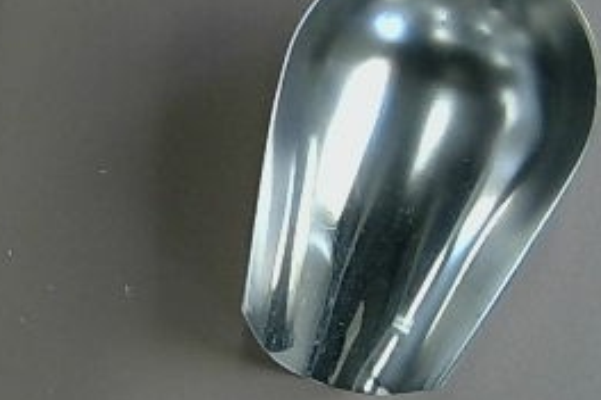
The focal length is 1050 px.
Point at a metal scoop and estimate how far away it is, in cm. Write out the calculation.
Pixel: (438, 82)
Opposite edges: (301, 20), (595, 79)
Span in pixels = sqrt((595 - 301)^2 + (79 - 20)^2) = 300 px
True span: about 9.0 cm
Depth = focal length * true span / span in pixels = 1050 * 9.0 / 300 = 31.5 cm
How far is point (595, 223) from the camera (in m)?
0.355
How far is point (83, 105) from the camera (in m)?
0.370
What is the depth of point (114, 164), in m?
0.367
